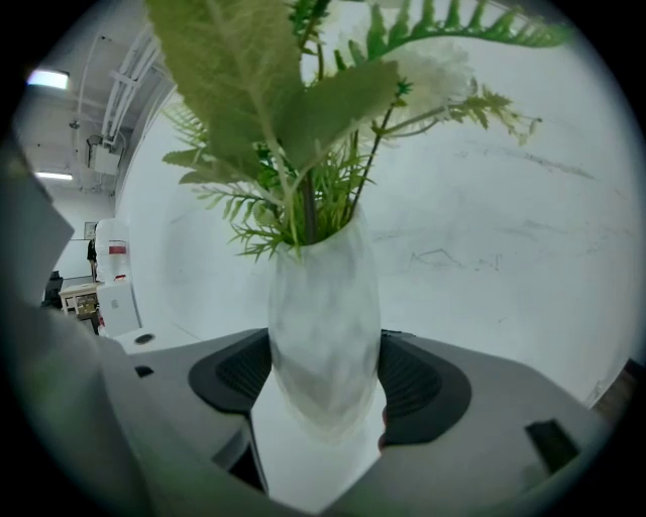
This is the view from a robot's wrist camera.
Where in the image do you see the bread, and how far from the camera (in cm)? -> I don't see the bread anywhere in the frame.
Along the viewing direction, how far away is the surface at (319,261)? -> 6.4 centimeters.
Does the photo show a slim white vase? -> Yes.
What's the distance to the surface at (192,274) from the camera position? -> 28.9 centimeters.
